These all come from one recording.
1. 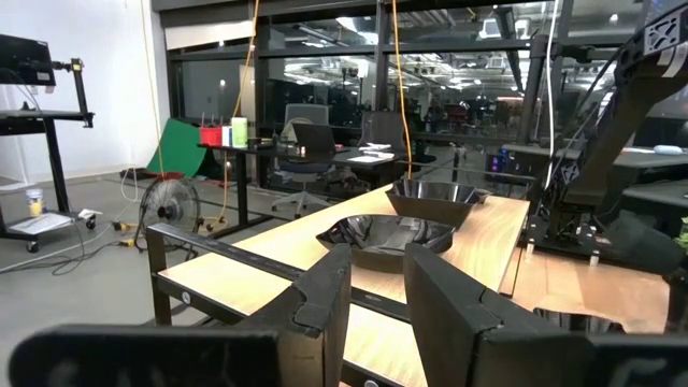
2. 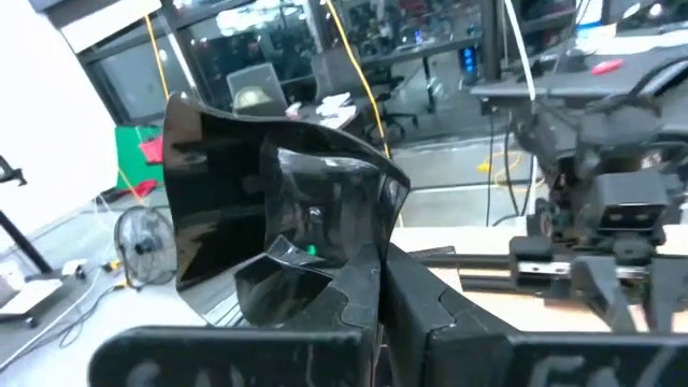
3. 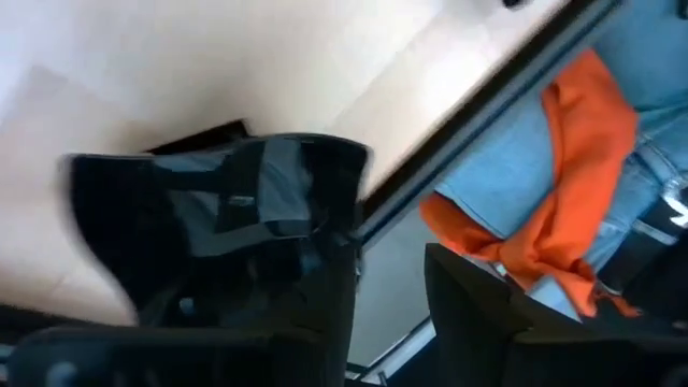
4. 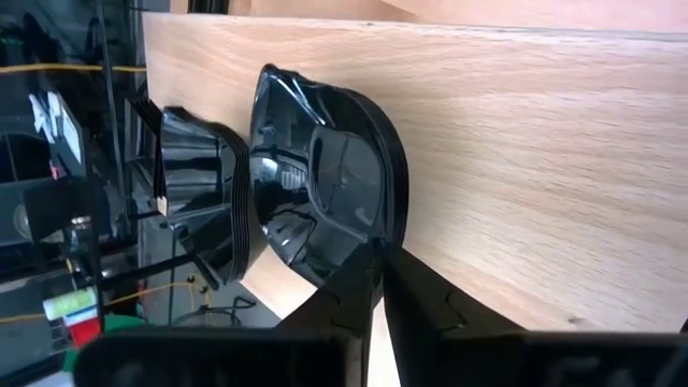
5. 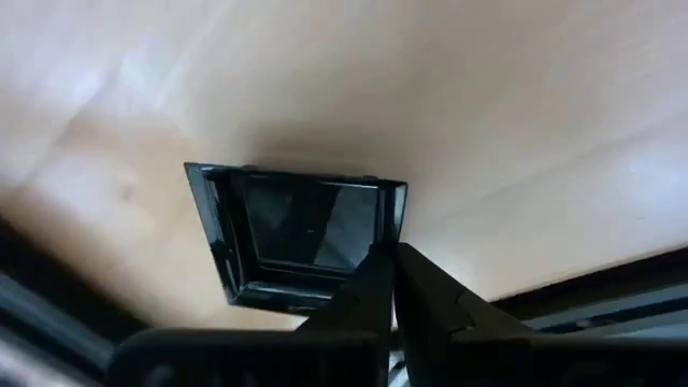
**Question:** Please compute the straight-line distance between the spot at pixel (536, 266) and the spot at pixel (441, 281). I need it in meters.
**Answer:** 0.07 metres

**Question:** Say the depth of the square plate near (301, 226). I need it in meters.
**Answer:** 0.12 metres

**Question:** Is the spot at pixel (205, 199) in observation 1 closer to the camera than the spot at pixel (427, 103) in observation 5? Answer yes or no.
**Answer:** No

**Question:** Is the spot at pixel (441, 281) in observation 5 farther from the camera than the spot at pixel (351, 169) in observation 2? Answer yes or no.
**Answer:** No

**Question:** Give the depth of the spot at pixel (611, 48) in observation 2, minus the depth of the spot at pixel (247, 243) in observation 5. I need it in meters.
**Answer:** 0.85 metres

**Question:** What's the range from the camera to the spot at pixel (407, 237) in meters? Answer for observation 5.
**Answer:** 0.13 metres

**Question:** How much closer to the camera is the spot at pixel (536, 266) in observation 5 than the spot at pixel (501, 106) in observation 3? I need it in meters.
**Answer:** 0.06 metres

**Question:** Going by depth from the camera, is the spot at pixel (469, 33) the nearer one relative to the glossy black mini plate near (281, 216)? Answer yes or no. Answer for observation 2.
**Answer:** No

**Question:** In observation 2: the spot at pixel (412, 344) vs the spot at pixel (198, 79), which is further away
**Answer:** The spot at pixel (198, 79)

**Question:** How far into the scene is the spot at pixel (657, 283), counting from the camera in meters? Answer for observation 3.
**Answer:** 0.49 metres

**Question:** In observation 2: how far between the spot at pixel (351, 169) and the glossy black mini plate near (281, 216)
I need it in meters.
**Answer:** 0.04 metres

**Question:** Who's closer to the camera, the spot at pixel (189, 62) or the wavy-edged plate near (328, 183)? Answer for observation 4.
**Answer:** The wavy-edged plate near (328, 183)

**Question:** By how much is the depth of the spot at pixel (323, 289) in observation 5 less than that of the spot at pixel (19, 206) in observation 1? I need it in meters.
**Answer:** 2.76 metres

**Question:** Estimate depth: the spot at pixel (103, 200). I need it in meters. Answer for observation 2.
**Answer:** 4.50 metres

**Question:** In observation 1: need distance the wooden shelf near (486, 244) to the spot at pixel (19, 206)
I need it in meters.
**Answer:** 3.77 metres

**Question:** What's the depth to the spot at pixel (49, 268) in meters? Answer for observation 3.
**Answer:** 0.16 metres

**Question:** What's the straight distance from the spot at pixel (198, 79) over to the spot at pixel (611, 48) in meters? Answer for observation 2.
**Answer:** 4.15 metres

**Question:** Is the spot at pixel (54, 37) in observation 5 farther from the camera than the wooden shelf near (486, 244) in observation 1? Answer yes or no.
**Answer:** No

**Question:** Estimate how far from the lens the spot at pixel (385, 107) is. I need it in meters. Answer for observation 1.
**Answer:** 3.69 metres

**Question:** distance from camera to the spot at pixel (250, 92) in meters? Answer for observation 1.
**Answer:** 4.08 metres

